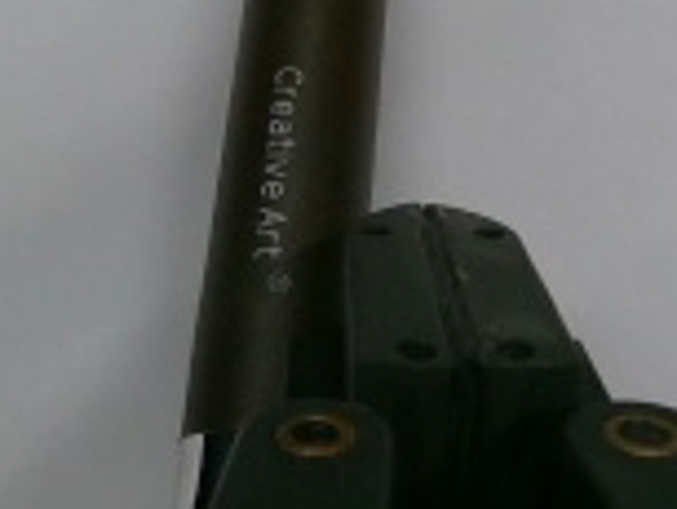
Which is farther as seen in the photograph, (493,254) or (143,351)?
(143,351)

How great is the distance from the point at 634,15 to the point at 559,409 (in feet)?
0.28

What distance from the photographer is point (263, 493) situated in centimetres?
6.4

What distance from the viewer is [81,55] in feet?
0.45

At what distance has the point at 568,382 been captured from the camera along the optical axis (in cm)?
7.7

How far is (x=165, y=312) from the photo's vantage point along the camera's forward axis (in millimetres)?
124

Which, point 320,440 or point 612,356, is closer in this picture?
point 320,440

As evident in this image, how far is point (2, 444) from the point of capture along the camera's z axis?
11.7 centimetres

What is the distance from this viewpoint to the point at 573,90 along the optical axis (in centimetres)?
13.7

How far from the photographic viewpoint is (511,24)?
141mm

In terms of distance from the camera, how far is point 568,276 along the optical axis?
0.418ft

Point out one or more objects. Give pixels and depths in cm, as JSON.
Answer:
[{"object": "comb handle", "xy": [316, 90], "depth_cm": 10.4}]

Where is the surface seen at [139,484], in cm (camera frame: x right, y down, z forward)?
(-2.4, 2.8, 11.6)

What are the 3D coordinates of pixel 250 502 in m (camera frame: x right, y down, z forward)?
(-0.006, 0.016, 0.063)

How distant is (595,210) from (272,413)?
0.07m

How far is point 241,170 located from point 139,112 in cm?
3.7

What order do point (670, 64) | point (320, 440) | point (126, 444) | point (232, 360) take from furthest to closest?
point (670, 64) > point (126, 444) > point (232, 360) > point (320, 440)

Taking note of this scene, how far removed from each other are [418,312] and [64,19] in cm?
7.9
